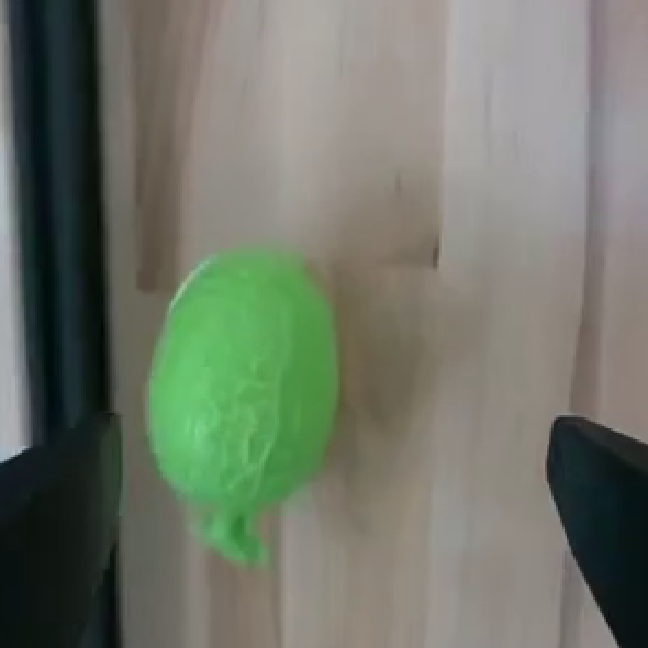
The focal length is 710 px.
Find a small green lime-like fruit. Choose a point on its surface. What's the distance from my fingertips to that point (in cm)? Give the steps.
Where the fingertips would meet: pixel (339, 444), depth: about 11.0 cm
Small green lime-like fruit: pixel (240, 396), depth: about 16.3 cm
Forward = object depth - fingertip depth = 16.3 - 11.0 = 5.3 cm
Right of the fingertips: about -1.8 cm
Down from the fingertips: about -0.2 cm
Straight-line distance = sqrt(forward^2 + right^2 + down^2) = sqrt(5.3^2 + (-1.8)^2 + (-0.2)^2) = 5.6 cm
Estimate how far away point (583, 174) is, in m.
0.188
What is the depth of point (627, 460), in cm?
8.7
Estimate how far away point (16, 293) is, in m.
0.205
